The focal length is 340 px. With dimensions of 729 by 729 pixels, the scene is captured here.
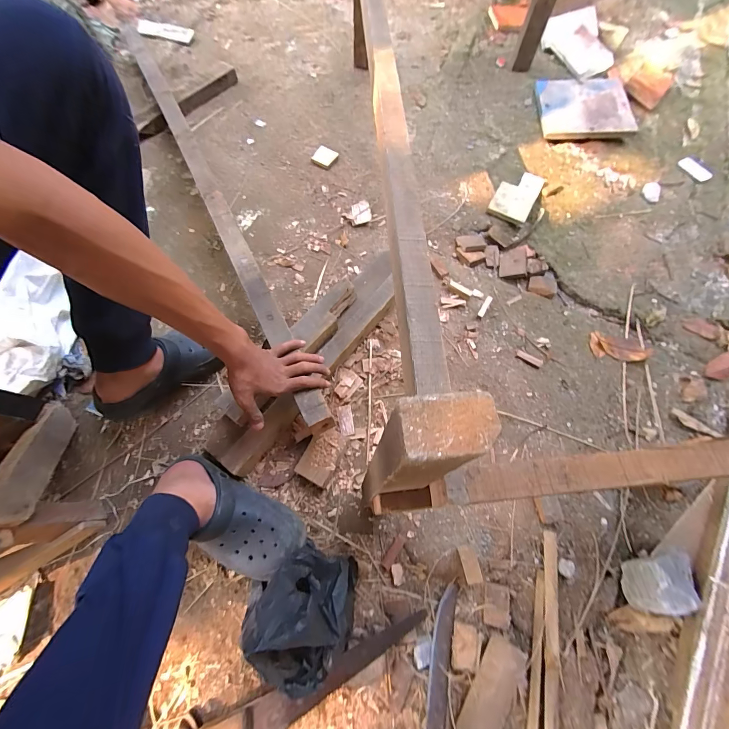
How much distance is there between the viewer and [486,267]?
854 mm

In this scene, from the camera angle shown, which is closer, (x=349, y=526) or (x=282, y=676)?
(x=282, y=676)

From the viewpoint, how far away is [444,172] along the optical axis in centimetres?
94.6

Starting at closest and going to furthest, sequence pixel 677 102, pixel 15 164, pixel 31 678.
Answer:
pixel 15 164, pixel 31 678, pixel 677 102

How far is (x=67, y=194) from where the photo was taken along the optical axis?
279 mm

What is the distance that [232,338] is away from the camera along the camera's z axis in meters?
0.443

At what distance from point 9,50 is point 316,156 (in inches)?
28.15

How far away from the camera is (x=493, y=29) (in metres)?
1.213

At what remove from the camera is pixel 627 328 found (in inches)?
31.00

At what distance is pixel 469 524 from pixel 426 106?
3.807 feet

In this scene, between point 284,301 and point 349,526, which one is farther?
point 284,301

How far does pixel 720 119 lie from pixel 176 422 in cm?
175.5

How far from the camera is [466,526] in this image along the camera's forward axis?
60.4 cm

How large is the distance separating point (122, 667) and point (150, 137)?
115.5cm

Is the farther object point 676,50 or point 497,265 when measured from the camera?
point 676,50

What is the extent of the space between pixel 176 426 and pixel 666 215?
1.310 m

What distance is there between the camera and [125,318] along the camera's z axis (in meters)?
0.490

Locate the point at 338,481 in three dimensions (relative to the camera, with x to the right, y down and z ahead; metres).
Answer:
(-0.047, 0.215, 0.629)

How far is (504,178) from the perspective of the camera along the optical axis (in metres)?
0.948

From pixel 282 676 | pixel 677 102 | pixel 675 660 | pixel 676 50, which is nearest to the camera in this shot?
pixel 282 676

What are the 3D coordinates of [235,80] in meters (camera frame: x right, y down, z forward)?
(-0.390, -0.856, 1.029)

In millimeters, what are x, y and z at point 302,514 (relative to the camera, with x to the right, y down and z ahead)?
(-112, 270, 613)

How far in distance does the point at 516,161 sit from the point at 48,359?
1214 mm
